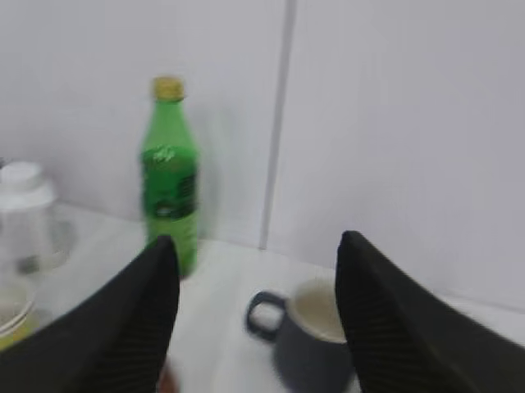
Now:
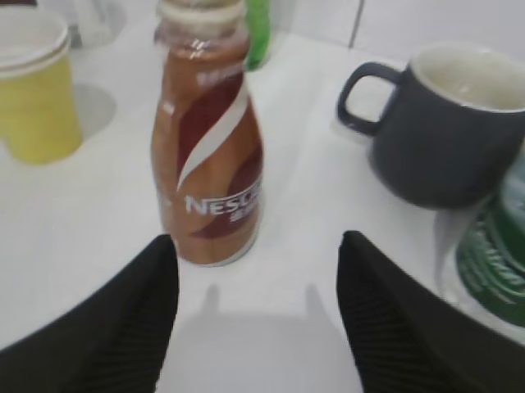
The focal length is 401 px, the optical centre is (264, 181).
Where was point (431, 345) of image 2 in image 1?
on the gripper
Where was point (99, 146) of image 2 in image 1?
hidden
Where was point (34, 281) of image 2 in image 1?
out of view
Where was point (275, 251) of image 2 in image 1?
out of view
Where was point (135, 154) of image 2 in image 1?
hidden
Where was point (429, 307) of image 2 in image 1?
on the gripper
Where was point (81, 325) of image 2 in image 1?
on the gripper
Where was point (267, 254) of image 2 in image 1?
out of view
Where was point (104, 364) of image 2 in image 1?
on the gripper
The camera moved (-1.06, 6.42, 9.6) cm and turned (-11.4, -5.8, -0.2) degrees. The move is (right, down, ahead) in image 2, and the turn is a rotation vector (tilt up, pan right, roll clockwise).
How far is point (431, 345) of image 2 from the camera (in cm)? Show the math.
In image 1: it moves with the camera, so can't triangulate
Depth: about 7.8 cm
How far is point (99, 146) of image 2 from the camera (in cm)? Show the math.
In image 1: hidden, so can't triangulate
Depth: about 27.2 cm
